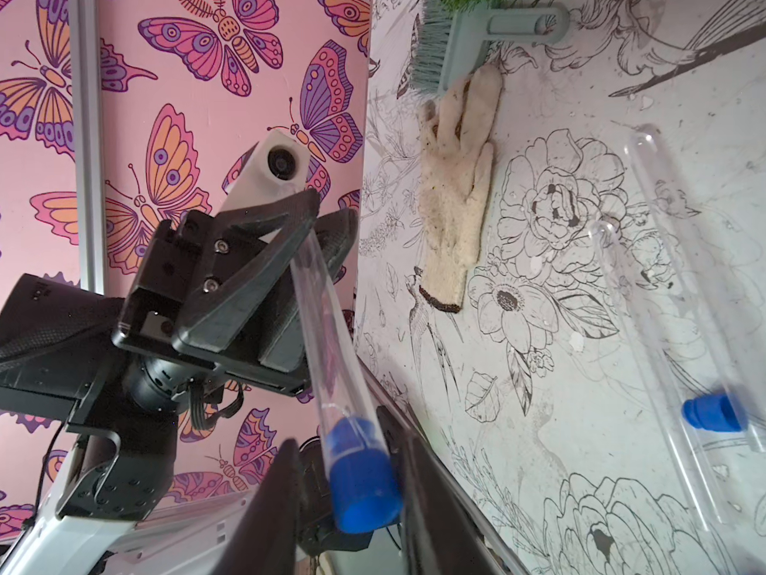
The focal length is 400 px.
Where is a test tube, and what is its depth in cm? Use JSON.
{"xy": [356, 456], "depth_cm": 9.3}
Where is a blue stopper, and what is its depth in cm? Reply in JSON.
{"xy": [707, 412], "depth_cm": 18.6}
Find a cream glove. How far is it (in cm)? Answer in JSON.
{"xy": [458, 151], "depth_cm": 36.8}
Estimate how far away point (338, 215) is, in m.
0.17
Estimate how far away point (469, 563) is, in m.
0.06
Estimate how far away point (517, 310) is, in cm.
31.5
